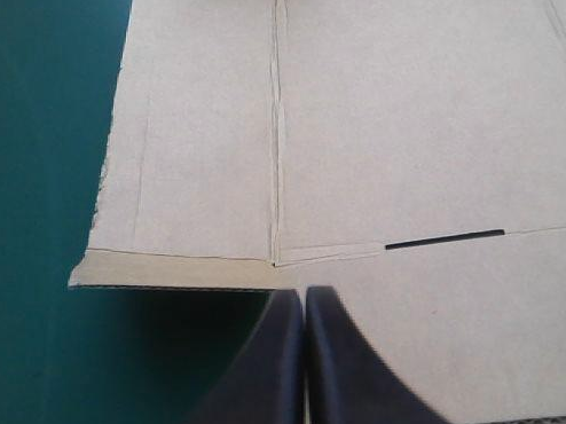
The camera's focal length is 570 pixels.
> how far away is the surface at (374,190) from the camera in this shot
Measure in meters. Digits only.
0.319
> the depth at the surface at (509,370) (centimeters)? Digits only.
25.5
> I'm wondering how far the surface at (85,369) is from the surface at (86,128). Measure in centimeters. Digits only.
17.5
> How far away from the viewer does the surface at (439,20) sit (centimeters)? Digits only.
36.7
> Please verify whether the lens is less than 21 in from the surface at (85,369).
Yes.
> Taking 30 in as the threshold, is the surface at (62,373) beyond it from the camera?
No.
